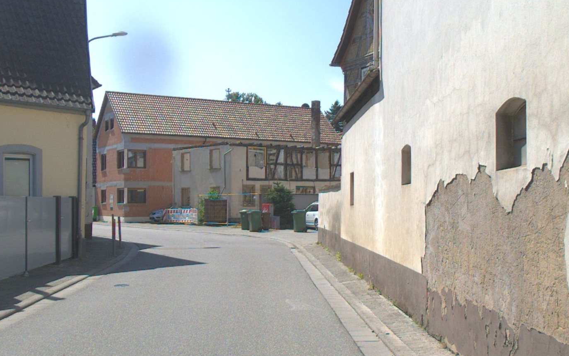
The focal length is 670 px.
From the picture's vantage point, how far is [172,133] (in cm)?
5592

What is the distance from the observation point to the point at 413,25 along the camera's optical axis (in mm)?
8565

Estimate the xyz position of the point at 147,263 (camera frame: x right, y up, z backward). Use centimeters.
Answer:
(-344, -206, -1673)

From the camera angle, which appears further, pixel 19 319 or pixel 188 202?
pixel 188 202

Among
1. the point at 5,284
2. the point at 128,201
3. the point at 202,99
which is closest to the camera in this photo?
the point at 5,284

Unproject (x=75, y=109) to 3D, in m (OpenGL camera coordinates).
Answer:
(-5.54, 1.74, -17.68)

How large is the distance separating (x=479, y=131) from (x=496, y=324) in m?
1.58

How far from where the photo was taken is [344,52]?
82.1 feet

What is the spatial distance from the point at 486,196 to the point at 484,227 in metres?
0.25

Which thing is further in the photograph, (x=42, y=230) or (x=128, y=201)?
(x=128, y=201)

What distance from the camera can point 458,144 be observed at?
6.54 metres

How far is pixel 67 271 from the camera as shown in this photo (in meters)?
14.9

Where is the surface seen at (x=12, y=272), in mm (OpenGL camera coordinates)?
(-5333, -1767, -12947)

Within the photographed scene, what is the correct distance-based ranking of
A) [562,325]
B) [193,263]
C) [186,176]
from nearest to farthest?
[562,325] → [193,263] → [186,176]

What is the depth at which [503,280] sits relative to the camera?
5233 millimetres

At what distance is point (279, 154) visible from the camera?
48.9 m

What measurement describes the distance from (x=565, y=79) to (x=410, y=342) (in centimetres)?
372

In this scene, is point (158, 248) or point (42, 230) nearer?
point (42, 230)

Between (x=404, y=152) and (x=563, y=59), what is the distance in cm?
495

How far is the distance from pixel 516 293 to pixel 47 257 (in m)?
12.6

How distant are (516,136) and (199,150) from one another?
44293mm

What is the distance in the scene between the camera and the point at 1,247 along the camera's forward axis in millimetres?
12479

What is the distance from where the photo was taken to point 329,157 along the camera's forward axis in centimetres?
5099
